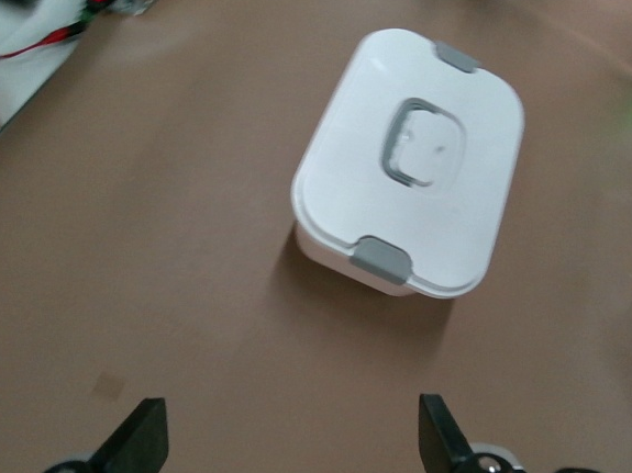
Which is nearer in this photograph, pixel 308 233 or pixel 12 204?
pixel 308 233

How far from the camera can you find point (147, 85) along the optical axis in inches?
24.75

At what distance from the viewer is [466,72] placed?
56.0 centimetres

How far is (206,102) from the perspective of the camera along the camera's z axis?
0.640 metres

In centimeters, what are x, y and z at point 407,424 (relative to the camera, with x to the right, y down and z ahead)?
(11.9, 24.6, 54.8)

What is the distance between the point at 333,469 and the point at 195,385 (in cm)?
19.7

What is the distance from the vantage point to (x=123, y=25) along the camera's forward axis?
2.140ft

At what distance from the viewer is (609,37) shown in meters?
0.906

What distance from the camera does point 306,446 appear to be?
51.4 cm

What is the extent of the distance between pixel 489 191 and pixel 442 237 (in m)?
0.094

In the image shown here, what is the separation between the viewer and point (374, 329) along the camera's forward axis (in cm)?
58.0

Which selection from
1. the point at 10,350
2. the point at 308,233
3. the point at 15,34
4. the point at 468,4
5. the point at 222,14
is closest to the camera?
the point at 308,233

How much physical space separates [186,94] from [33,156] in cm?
22.0

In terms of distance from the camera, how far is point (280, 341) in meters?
0.549

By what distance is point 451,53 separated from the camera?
0.564m

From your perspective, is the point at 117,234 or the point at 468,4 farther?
the point at 468,4

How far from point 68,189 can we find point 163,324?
0.217m

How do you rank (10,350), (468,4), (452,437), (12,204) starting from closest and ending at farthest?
(452,437) → (10,350) → (12,204) → (468,4)

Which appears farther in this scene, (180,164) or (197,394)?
(180,164)

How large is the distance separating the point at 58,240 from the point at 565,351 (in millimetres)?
726

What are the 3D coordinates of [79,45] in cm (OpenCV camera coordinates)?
(-34.4, -27.9, 62.5)

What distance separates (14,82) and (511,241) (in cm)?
75.8

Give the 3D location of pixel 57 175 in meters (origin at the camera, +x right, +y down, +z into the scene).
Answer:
(-0.337, -0.080, 0.557)
